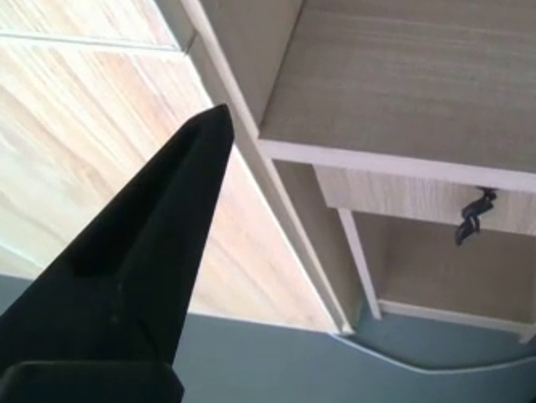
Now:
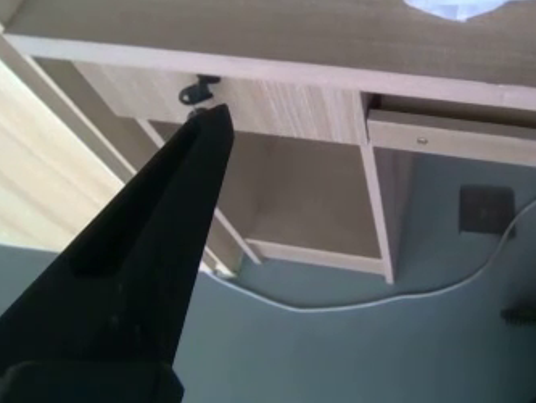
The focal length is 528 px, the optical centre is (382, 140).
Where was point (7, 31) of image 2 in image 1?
[261, 136]
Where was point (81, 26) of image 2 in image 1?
[351, 130]
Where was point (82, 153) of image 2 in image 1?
[276, 244]
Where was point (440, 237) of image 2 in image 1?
out of view
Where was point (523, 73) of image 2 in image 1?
out of view
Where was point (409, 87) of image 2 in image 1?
out of view
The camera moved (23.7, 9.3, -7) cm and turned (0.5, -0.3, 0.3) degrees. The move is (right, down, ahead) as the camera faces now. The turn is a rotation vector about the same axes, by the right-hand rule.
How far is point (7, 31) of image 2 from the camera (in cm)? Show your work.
Match in image 1: (261, 136)
Lens distortion: small
Corrected for the turn = (261, 136) rotated by (-0.5, 0.3, -0.3) degrees = (264, 141)
Parallax in x = 264 - 7 = 257 px
Pixels from centre = 264 - 382 = -118 px
Depth = (focal length · move right - pixels from centre · move ahead) / parallax = (528 · 23.7 - (-118) · (-7)) / 257 = (12513.6 - 826) / 257 = 11687.6 / 257 = 45.5 cm
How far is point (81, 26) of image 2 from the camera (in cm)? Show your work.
Match in image 1: (351, 130)
Lens distortion: small
Corrected for the turn = (351, 130) rotated by (-0.5, 0.3, -0.3) degrees = (354, 135)
Parallax in x = 354 - 81 = 273 px
Pixels from centre = 354 - 382 = -28 px
Depth = (focal length · move right - pixels from centre · move ahead) / parallax = (528 · 23.7 - (-28) · (-7)) / 273 = (12513.6 - 196) / 273 = 12317.6 / 273 = 45.1 cm
